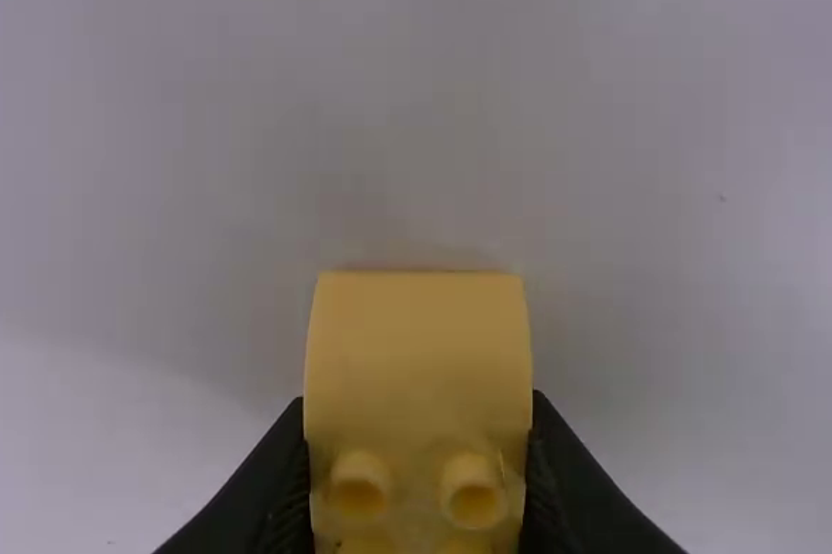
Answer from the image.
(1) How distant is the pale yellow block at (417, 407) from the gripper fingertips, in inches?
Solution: about 0.8 in
